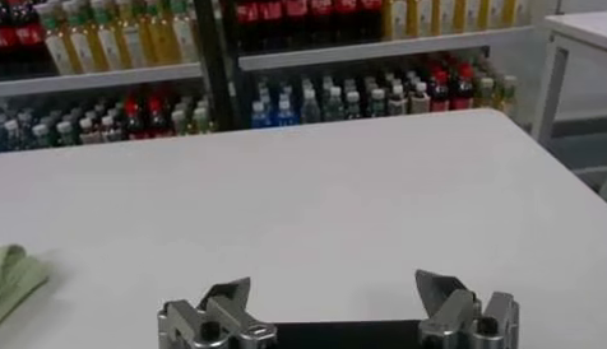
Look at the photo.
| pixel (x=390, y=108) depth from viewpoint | 135.9 cm |
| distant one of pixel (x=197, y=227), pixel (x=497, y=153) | pixel (x=497, y=153) |
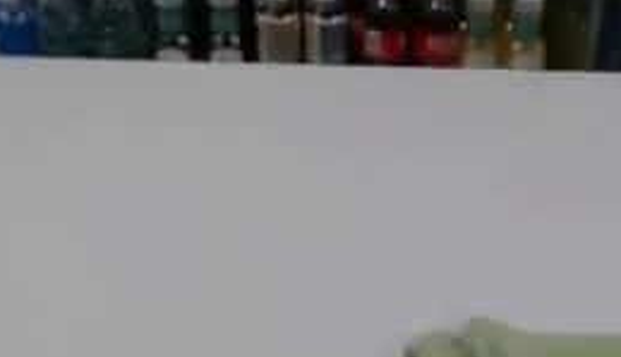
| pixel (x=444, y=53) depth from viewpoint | 114.9 cm |
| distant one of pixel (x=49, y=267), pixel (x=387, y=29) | pixel (x=387, y=29) |
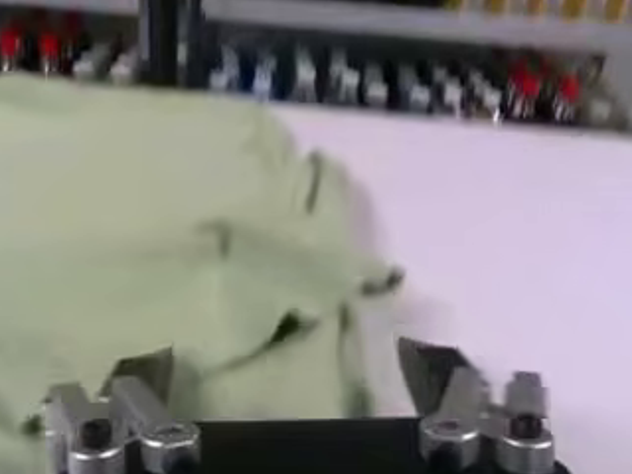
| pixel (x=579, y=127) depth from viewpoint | 128.7 cm |
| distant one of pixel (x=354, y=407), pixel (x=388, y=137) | pixel (x=388, y=137) |
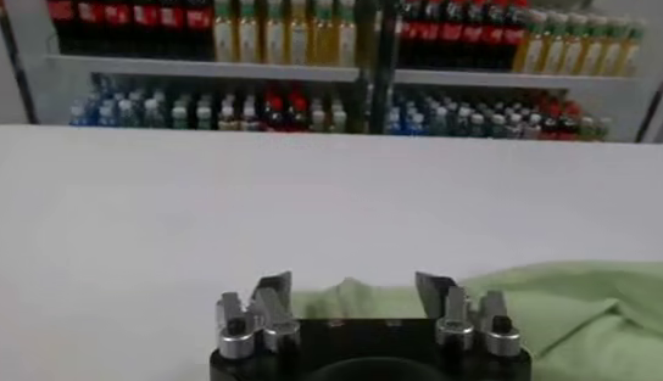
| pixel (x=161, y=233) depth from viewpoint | 35.3 cm |
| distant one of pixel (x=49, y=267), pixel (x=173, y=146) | pixel (x=173, y=146) |
